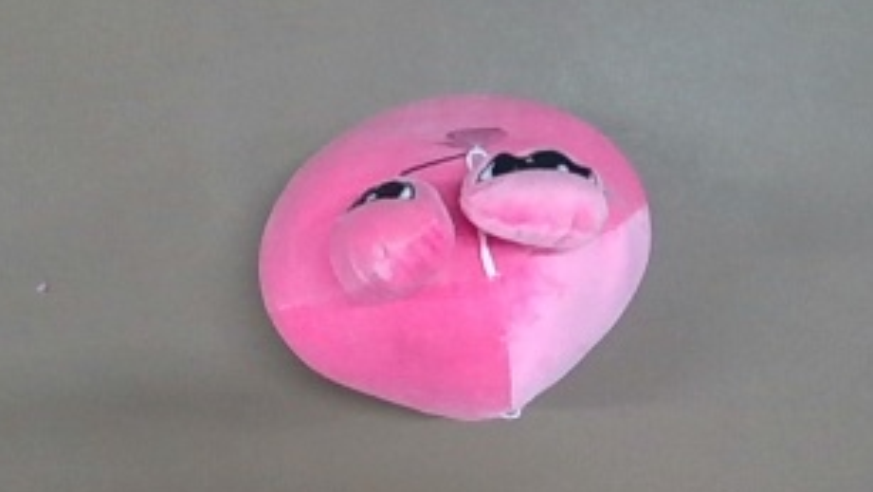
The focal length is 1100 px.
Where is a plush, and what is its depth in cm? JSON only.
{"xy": [456, 251], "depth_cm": 44.8}
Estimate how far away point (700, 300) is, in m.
0.60
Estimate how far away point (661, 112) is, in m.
0.59
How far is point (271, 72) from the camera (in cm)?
59.1
